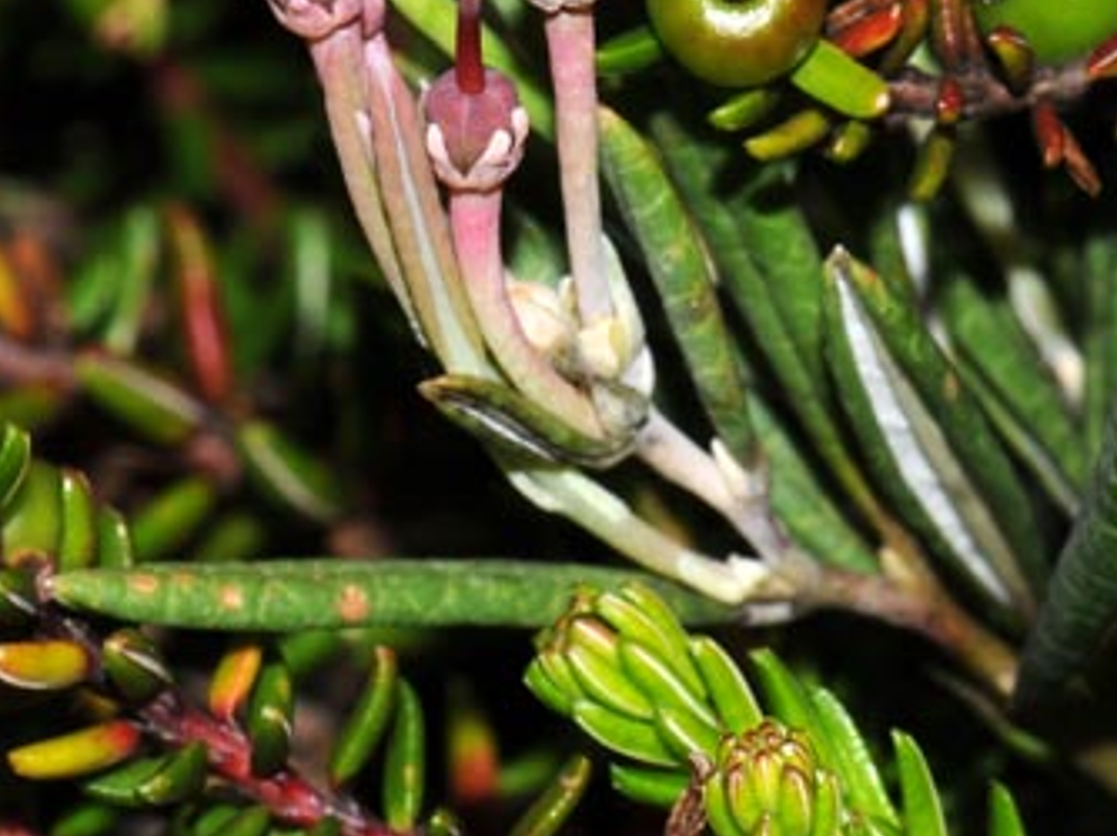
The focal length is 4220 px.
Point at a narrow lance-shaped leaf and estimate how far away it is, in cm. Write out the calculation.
Pixel: (349, 593)
Opposite edges: (55, 593), (710, 600)
Apparent size = √((710 − 55)² + (600 − 593)²) = 655 px
Actual size ≈ 2.4 cm
Distance = focal length × actual size ÷ apparent size = 4220 × 2.4 ÷ 655 = 15.5 cm
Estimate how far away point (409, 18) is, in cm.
16.1
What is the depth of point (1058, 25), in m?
0.154
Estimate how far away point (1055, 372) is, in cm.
17.3
